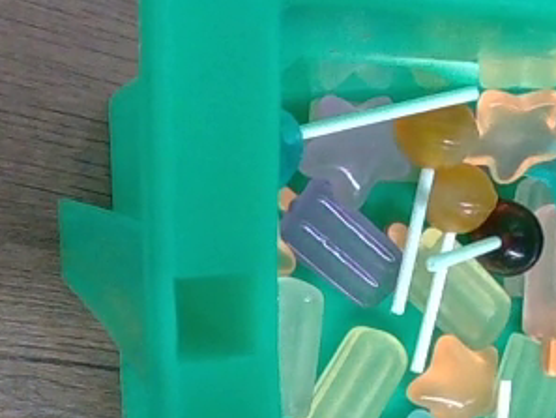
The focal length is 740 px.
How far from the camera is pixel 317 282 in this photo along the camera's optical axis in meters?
0.14

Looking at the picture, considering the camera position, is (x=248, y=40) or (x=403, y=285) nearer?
(x=248, y=40)

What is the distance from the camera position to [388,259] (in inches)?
5.60

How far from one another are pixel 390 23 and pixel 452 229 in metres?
0.07

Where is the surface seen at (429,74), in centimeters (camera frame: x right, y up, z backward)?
(2.5, 2.2, -12.6)

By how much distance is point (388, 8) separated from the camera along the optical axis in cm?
6.9

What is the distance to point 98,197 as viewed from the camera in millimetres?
131

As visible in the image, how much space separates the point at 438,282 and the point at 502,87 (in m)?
0.04

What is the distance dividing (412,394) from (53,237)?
0.08 meters

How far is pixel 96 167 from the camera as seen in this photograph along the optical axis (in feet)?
0.43

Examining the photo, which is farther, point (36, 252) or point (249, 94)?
point (36, 252)

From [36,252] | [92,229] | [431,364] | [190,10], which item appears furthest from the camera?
[431,364]

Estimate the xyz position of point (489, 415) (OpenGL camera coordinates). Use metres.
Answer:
(0.045, -0.044, -0.157)

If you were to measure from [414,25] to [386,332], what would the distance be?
3.06 inches

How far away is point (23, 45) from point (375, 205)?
71mm

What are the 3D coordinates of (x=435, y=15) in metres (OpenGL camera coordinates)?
(0.015, 0.019, -0.074)

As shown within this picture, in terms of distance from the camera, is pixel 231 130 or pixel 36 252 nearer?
pixel 231 130

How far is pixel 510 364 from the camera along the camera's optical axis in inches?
6.19

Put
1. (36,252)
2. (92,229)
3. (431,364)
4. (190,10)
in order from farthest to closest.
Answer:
(431,364) > (36,252) > (92,229) > (190,10)

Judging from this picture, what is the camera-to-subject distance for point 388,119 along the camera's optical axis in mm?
137

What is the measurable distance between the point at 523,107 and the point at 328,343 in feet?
0.19

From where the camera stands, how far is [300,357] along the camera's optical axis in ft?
0.45

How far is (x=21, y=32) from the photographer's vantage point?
4.92 inches
